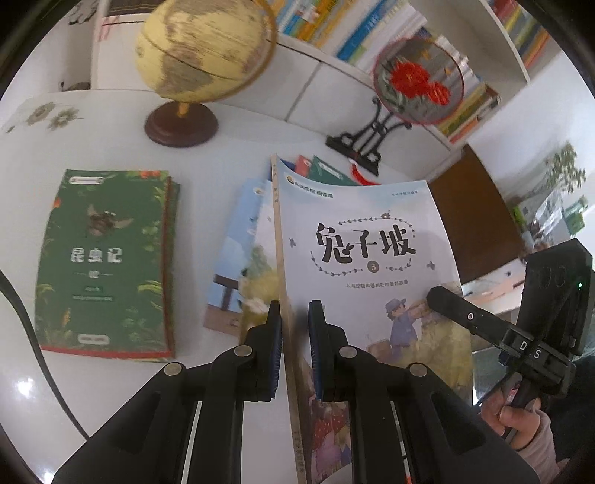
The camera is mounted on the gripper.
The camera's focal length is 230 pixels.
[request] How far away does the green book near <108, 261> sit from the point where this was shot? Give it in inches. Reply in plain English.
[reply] The camera is separated from the green book near <108, 261> by 7.0 inches.
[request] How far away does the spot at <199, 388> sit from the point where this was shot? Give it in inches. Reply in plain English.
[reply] The camera is separated from the spot at <199, 388> by 2.4 inches.
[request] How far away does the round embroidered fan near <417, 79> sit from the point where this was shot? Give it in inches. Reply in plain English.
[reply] The camera is separated from the round embroidered fan near <417, 79> by 12.8 inches.
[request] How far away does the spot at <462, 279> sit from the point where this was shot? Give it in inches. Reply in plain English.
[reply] The camera is separated from the spot at <462, 279> by 20.0 inches.
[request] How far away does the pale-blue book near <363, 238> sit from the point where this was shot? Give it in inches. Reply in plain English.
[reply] The camera is separated from the pale-blue book near <363, 238> by 6.9 inches.
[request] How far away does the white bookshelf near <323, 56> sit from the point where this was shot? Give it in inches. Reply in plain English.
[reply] The camera is separated from the white bookshelf near <323, 56> by 13.0 inches.
